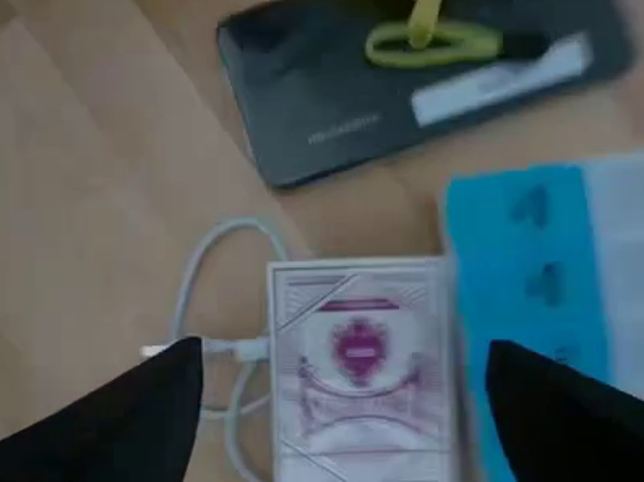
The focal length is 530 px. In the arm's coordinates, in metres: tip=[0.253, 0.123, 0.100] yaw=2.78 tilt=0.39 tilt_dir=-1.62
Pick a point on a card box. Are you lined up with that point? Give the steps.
Card box: at (356, 380)
Where the gripper would land: (356, 323)
Error right in the image ≈ 0.000 m
Error up in the image ≈ -0.022 m
Image right, in the arm's axes = (cos(yaw), sin(yaw)) = (cos(2.78), sin(2.78)) = (-0.935, 0.354)
Image up, in the arm's axes = (-sin(yaw), cos(yaw)) = (-0.354, -0.935)
Move = error right × image right + error up × image up = 0.000 × (-0.935, 0.354) + (-0.022) × (-0.354, -0.935) = (0.008, 0.021) m
Target = tip + move = (0.253, 0.123) + (0.008, 0.021) = (0.261, 0.144) m
Distance to move = √(0.008² + 0.021²) = 0.022 m
Lined up (within 0.02 m)? 0.022 ≥ 0.02, so no
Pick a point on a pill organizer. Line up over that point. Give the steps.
Pill organizer: at (620, 284)
Where the gripper would land: (356, 323)
Error right in the image ≈ 0.102 m
Error up in the image ≈ 0.014 m
Image right, in the arm's axes = (cos(yaw), sin(yaw)) = (cos(2.78), sin(2.78)) = (-0.935, 0.354)
Image up, in the arm's axes = (-sin(yaw), cos(yaw)) = (-0.354, -0.935)
Move = error right × image right + error up × image up = 0.102 × (-0.935, 0.354) + 0.014 × (-0.354, -0.935) = (-0.100, 0.023) m
Target = tip + move = (0.253, 0.123) + (-0.100, 0.023) = (0.153, 0.146) m
Distance to move = √((-0.100)² + 0.023²) = 0.103 m
Lined up already (within 0.02 m)? 0.103 ≥ 0.02, so no
